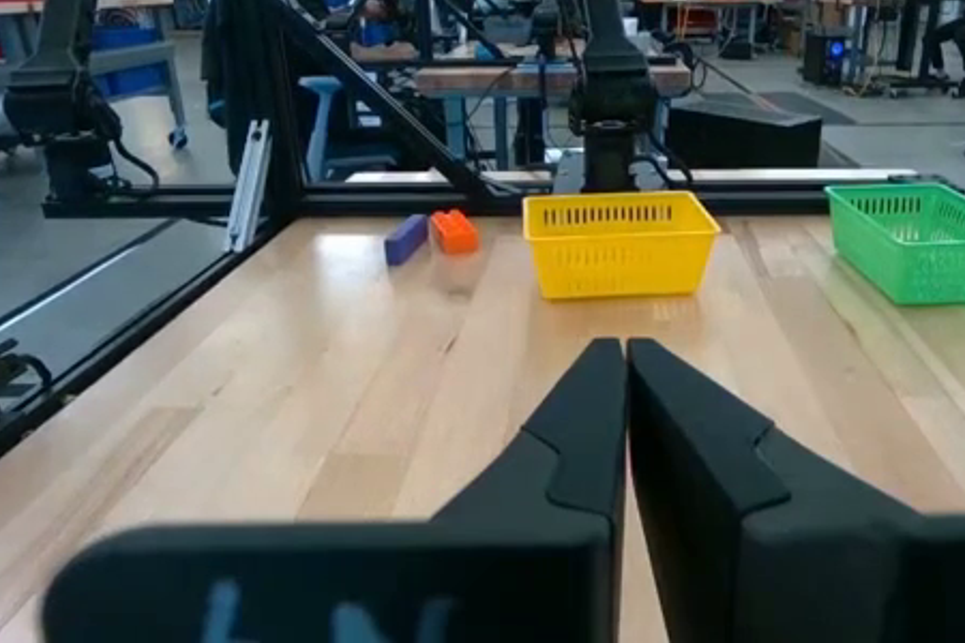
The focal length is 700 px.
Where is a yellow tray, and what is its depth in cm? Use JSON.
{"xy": [622, 243], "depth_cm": 53.3}
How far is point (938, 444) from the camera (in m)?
0.377
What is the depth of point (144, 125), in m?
3.994
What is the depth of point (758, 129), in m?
2.659
